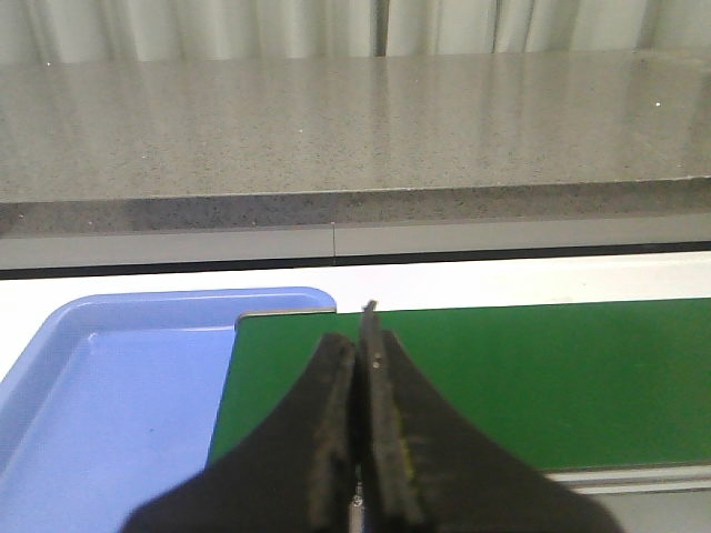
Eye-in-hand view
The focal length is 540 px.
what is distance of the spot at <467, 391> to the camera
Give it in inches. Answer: ~14.2 in
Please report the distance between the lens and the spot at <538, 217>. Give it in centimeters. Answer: ~59.5 cm
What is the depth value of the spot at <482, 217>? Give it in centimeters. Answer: ~59.3 cm
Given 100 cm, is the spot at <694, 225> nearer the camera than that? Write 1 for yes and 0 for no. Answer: 1
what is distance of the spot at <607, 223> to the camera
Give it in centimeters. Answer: ~60.3 cm
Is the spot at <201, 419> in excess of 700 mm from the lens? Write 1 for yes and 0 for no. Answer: 0
